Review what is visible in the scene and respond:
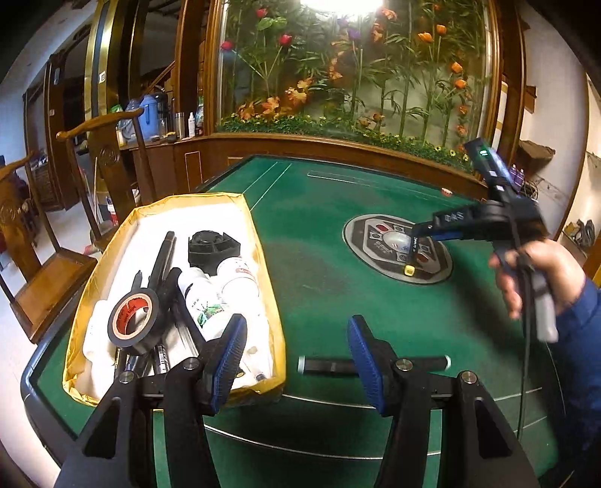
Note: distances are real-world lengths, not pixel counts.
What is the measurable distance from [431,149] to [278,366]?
148.0 cm

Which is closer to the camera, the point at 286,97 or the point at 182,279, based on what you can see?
the point at 182,279

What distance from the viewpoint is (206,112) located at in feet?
3.838

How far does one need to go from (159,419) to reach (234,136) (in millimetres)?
1425

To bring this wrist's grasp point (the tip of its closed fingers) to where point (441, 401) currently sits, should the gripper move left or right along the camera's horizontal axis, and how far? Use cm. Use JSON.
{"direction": "right", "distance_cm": 5.3}

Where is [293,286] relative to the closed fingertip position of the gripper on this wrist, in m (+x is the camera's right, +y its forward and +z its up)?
(-0.003, 0.130, 0.003)

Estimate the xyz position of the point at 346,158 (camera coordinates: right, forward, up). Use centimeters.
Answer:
(28.4, 121.9, 57.9)

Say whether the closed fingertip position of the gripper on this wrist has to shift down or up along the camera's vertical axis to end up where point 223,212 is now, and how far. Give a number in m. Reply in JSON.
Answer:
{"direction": "up", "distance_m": 0.106}

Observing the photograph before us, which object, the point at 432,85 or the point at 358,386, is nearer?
the point at 358,386

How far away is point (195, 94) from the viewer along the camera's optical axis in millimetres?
1170

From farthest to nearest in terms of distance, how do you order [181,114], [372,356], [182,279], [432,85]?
[181,114] > [432,85] > [182,279] > [372,356]

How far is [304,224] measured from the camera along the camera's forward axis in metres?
0.374

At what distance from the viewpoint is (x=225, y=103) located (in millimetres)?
1178

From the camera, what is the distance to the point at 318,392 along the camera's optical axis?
0.166 meters

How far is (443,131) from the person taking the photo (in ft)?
3.424

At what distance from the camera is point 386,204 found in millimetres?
472

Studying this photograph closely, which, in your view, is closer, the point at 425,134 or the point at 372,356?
the point at 372,356

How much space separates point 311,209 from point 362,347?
351 millimetres

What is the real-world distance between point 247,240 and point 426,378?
0.807 ft

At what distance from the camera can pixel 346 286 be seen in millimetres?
270

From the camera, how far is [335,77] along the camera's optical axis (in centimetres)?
99.0

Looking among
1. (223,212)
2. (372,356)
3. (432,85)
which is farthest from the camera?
(432,85)

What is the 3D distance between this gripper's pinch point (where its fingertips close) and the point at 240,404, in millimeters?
82

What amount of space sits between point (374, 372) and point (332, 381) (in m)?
0.118

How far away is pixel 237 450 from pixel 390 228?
0.395 metres

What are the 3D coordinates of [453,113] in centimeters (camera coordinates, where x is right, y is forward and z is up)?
(96.1, 95.6, 88.8)

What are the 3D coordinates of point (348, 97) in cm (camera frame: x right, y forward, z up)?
(29.6, 106.3, 92.2)
